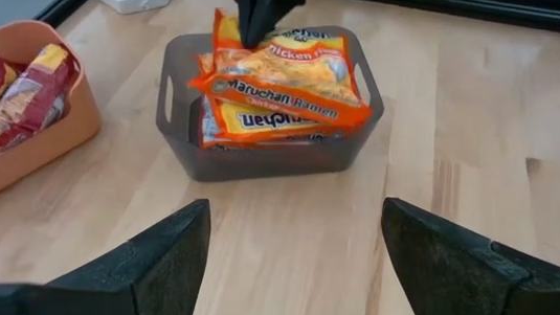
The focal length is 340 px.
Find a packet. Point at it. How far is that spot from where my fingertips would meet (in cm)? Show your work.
Where the fingertips would meet: at (298, 216), depth: about 11.0 cm
Packet: at (30, 107), depth: about 28.0 cm
Ahead = object depth - fingertip depth = 28.0 - 11.0 = 17.0 cm
Right of the fingertips: about -20.7 cm
Down from the fingertips: about -6.0 cm
Straight-line distance = sqrt(ahead^2 + right^2 + down^2) = sqrt(17.0^2 + (-20.7)^2 + (-6.0)^2) = 27.4 cm
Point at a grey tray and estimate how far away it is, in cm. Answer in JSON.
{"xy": [323, 157], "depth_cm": 32.2}
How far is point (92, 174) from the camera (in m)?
0.35
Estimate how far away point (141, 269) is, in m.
0.06
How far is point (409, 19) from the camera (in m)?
0.50
